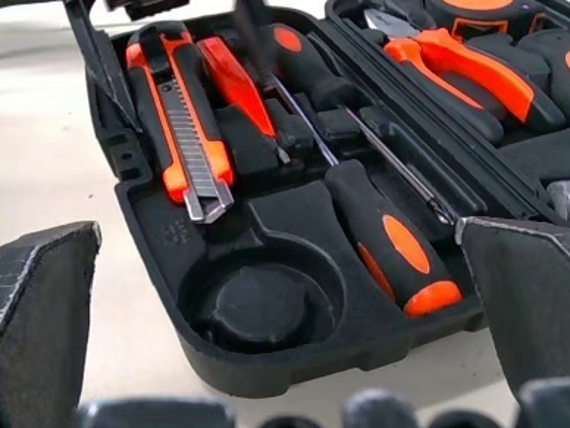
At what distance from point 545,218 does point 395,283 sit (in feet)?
0.221

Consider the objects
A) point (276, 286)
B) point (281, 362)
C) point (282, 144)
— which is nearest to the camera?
point (281, 362)

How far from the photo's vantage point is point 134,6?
0.975 ft

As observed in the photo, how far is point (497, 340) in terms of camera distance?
94 mm

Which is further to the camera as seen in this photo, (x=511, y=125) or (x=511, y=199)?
(x=511, y=125)

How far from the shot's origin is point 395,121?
11.00 inches

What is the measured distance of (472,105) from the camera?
10.92 inches

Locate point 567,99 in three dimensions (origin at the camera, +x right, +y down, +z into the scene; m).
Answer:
(0.135, -0.055, 0.288)

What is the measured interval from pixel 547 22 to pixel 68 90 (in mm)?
288

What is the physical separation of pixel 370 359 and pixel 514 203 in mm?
92

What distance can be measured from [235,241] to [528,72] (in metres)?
0.185

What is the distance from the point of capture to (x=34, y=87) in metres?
0.339

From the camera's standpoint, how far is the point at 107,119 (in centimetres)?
27.1

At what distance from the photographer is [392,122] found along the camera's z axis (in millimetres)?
279

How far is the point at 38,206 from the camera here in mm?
262

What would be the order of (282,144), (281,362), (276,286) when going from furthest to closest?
(282,144), (276,286), (281,362)

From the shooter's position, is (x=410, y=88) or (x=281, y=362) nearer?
(x=281, y=362)

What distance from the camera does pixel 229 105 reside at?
0.290m

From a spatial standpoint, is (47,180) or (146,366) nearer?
(146,366)

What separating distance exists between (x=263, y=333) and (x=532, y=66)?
0.212 metres

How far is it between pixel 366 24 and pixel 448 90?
112 mm

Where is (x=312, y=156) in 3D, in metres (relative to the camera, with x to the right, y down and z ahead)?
(0.012, -0.026, 0.268)

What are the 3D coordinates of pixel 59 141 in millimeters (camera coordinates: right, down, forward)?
(-119, -38, 298)
